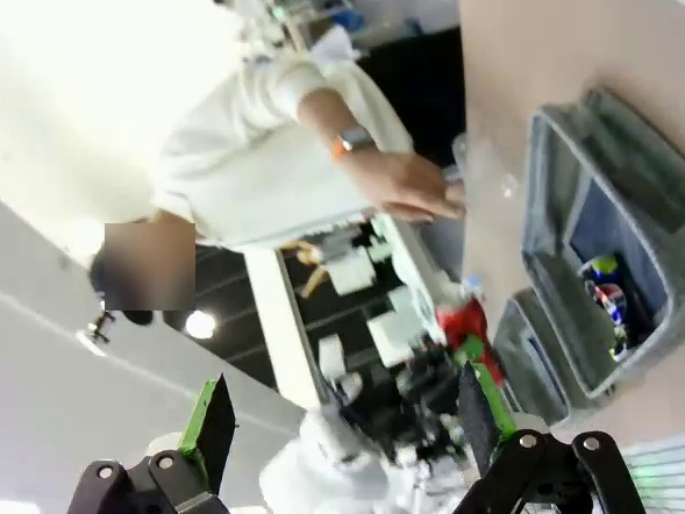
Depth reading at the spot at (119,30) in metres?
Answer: ~2.77 m
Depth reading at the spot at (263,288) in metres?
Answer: ~6.79 m
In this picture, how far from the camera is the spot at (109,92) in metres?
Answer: ~3.16 m
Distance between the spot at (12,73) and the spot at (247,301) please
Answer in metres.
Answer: ~4.87 m
